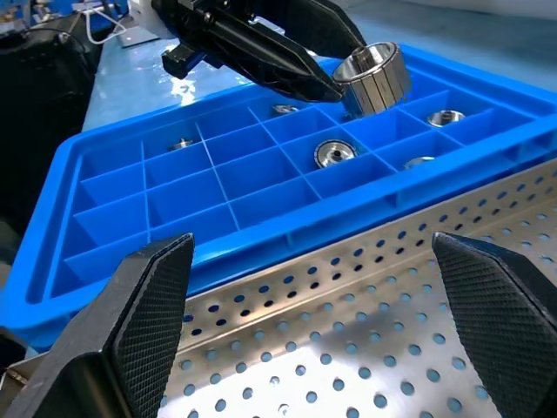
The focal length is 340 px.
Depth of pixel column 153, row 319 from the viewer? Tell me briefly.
71 millimeters, roughly.
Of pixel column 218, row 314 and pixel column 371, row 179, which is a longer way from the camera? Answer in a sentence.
It's pixel column 371, row 179.
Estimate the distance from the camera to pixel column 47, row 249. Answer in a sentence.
It's roughly 212 millimeters from the lens.
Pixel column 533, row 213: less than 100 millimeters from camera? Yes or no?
no
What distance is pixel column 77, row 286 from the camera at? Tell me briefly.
About 211 millimeters from the camera.
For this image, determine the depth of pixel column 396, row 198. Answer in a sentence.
I'd say 197 millimeters.
